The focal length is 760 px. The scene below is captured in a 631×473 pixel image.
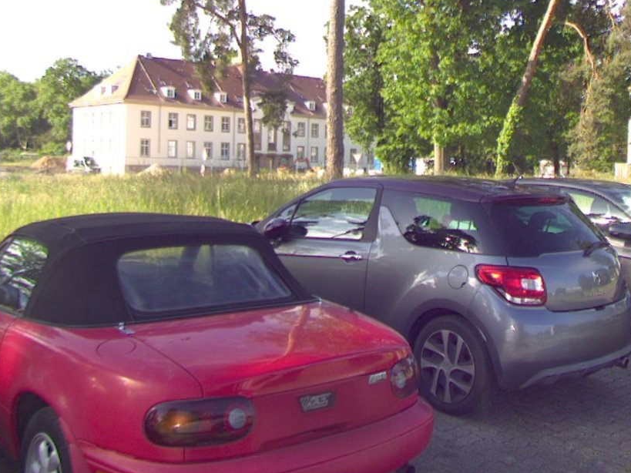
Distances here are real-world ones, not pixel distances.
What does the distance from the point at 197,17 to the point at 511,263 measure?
52982 millimetres

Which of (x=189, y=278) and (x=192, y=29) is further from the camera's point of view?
(x=192, y=29)

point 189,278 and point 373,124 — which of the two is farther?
point 373,124

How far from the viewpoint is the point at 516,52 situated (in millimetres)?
42479

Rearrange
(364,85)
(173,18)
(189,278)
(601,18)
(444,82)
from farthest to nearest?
(364,85)
(173,18)
(444,82)
(601,18)
(189,278)

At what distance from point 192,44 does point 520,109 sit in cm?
2458

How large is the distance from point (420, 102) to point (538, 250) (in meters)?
42.4

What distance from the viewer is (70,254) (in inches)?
136

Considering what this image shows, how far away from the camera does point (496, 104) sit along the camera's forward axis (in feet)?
143

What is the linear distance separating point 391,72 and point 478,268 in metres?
43.4

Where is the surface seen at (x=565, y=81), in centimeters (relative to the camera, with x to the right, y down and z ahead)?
(1386, -826, 4126)

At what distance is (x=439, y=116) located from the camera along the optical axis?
43876mm

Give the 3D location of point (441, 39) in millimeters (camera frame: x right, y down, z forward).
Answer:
(7144, -10761, 42444)

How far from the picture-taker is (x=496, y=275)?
4.72 metres

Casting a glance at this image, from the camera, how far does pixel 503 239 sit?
4.76 m

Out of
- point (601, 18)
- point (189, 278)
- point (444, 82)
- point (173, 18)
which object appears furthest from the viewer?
point (173, 18)

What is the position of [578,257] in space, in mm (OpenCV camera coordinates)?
(1687, 130, 4833)

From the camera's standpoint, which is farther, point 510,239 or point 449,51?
point 449,51

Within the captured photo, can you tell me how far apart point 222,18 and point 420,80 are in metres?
16.3

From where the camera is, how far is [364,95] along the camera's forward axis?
7075 centimetres

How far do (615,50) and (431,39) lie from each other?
10535 millimetres

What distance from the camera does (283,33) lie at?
53.9 m

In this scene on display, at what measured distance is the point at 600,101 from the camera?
39903 mm
